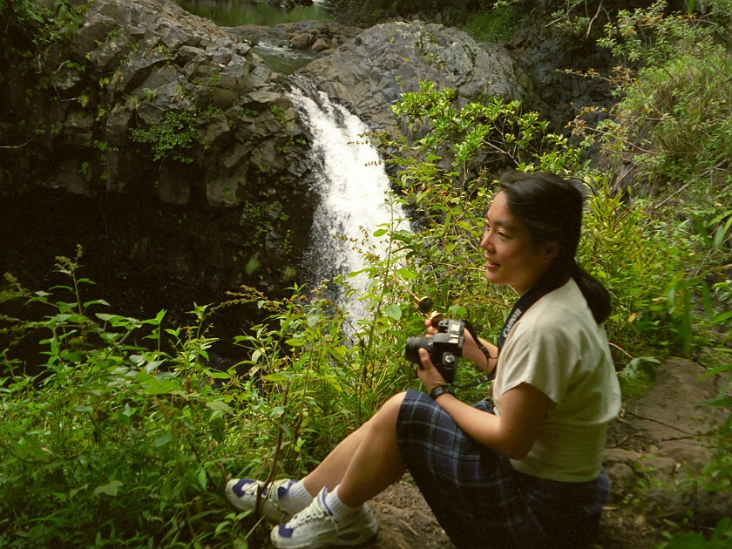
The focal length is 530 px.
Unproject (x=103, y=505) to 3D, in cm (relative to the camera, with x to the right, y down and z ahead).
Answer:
(-108, 95, 217)

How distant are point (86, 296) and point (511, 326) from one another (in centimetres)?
866

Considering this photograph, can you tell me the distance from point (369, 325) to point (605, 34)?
12.2 m

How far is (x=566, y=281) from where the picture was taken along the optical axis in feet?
5.67

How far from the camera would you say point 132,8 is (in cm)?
887

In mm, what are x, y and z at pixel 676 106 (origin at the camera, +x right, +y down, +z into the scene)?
(3827, -2066, 6523)

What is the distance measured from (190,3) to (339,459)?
700 inches

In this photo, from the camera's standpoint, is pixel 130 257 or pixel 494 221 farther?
pixel 130 257

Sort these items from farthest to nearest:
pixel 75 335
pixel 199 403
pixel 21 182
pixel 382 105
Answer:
1. pixel 382 105
2. pixel 21 182
3. pixel 75 335
4. pixel 199 403

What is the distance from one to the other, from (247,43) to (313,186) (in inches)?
121

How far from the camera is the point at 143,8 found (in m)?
9.02

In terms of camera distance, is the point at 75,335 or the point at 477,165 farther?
the point at 477,165

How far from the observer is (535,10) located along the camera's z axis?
44.1ft

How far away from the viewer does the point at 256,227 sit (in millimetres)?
9242

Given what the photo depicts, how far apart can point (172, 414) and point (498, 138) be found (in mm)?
9158

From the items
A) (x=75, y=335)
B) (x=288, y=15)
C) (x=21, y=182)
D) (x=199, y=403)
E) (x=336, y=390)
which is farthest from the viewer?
(x=288, y=15)

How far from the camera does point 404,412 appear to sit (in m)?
1.88

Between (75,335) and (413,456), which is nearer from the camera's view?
(413,456)

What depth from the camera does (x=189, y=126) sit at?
28.4ft

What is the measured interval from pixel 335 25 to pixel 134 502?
1619 cm

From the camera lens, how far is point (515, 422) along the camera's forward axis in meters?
1.58

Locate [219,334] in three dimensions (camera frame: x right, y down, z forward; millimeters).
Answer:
(-2428, 987, 8758)

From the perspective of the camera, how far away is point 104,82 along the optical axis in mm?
8406
